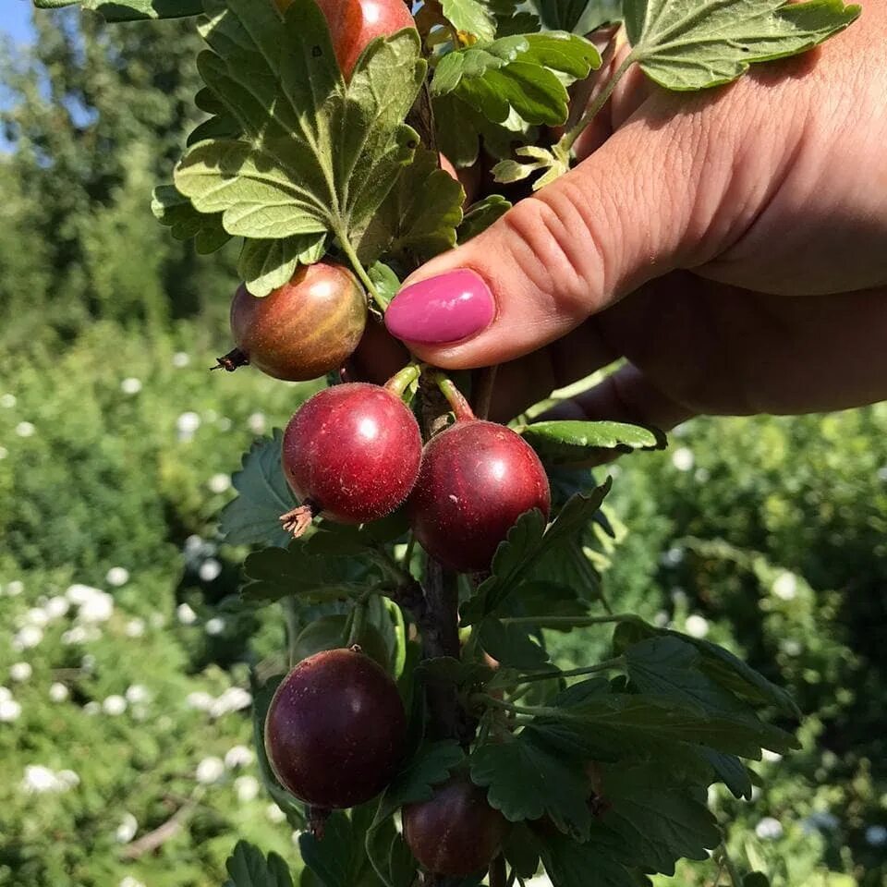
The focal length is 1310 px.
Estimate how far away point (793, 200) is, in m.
0.230
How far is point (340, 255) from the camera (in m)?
0.199
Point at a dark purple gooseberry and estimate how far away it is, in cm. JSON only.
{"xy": [335, 730], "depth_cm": 17.7}
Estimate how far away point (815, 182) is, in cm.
22.6
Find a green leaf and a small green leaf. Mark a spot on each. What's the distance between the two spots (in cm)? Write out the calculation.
Green leaf: pixel (518, 76), depth ≈ 18.5 cm
Small green leaf: pixel (529, 550), depth ≈ 17.7 cm
Gap across the image ≈ 6.6 cm
Depth gap = 18.5 - 17.7 = 0.8 cm
Straight-line distance = sqrt(gap across the image^2 + depth gap^2) = sqrt(6.6^2 + 0.8^2) = 6.6 cm
